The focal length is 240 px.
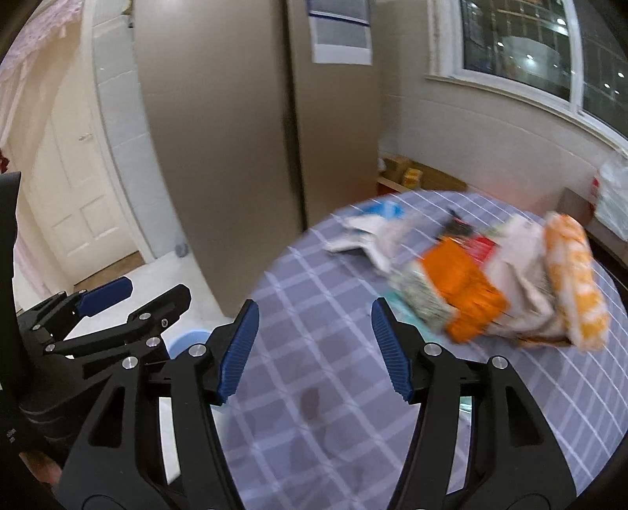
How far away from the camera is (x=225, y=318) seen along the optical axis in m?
1.013

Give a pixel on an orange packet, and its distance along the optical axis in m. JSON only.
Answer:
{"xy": [466, 290], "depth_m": 0.179}

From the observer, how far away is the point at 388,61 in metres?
1.086

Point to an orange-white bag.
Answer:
[577,274]

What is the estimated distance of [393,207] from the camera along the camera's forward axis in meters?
0.293

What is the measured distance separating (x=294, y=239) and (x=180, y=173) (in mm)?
534

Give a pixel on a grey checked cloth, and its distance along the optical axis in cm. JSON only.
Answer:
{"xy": [314, 392], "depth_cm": 15.2}

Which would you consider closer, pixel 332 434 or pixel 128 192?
pixel 332 434

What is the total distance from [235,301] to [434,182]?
1.197 meters

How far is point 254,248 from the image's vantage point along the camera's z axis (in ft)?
2.941

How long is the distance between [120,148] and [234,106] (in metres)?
0.915

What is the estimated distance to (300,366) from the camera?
170 mm

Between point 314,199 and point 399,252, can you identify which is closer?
point 399,252

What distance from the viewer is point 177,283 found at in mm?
1202

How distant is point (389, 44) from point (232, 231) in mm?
1341

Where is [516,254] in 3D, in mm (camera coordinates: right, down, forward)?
(195, 12, 175)

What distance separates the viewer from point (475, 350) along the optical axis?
0.159 m

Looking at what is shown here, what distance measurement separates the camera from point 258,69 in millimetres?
566

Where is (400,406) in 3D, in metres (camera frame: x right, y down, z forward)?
(0.061, 0.117, 0.136)
